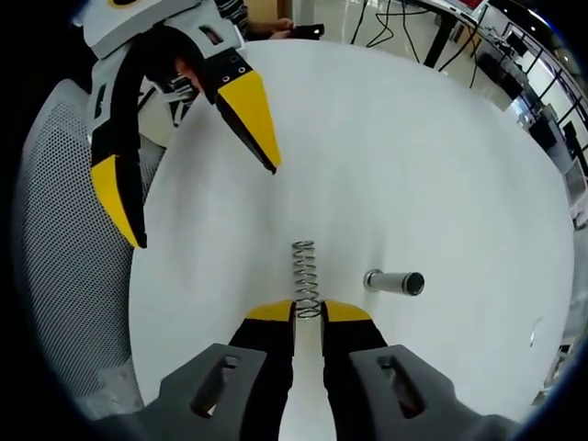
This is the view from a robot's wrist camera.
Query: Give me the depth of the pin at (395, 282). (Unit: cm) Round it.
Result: 8 cm
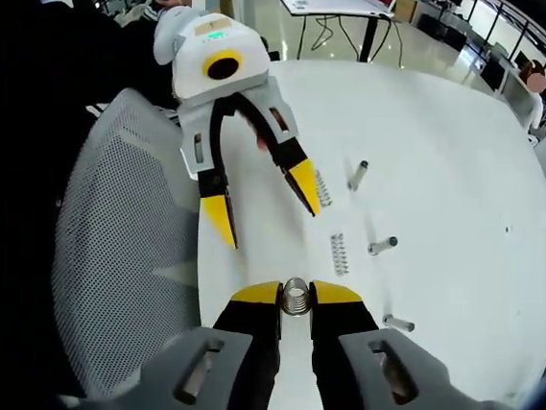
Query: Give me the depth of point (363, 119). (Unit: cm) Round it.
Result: 32 cm
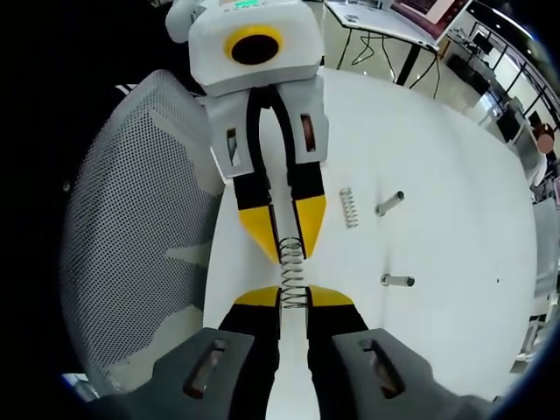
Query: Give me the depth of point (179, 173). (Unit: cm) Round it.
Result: 20 cm
